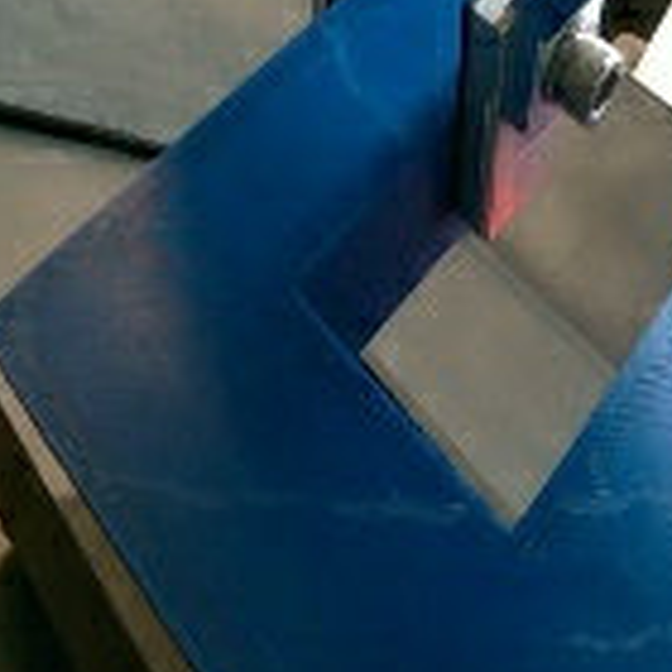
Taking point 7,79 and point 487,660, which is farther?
point 7,79

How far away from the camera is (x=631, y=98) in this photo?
21.48 inches

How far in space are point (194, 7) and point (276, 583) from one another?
0.305m

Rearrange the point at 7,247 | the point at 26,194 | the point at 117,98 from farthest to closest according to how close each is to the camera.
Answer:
the point at 117,98, the point at 26,194, the point at 7,247

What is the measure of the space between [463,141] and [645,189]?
0.466 meters

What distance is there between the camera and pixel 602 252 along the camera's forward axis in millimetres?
547

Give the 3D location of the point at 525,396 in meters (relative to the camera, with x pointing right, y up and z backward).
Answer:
(0.100, -0.023, -0.390)

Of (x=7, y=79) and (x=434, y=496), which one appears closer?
(x=434, y=496)

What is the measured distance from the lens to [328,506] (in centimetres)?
9.6

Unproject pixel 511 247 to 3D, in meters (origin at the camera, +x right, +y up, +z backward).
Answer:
(0.138, 0.053, -0.579)

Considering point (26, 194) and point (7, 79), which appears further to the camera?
point (7, 79)

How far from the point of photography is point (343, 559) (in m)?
0.093

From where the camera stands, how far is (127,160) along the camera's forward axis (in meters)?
0.314

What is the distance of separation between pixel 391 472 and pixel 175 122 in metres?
0.265

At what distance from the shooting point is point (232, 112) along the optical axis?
0.124 metres

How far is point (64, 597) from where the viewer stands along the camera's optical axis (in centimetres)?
10.3

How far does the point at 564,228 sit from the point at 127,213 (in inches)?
19.38

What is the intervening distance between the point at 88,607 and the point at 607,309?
501 mm

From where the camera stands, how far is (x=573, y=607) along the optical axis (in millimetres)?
89

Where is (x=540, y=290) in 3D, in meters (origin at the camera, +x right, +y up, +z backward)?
(0.157, 0.026, -0.566)

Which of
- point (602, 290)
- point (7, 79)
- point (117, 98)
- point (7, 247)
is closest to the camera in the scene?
point (7, 247)

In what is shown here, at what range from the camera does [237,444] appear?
0.101 metres
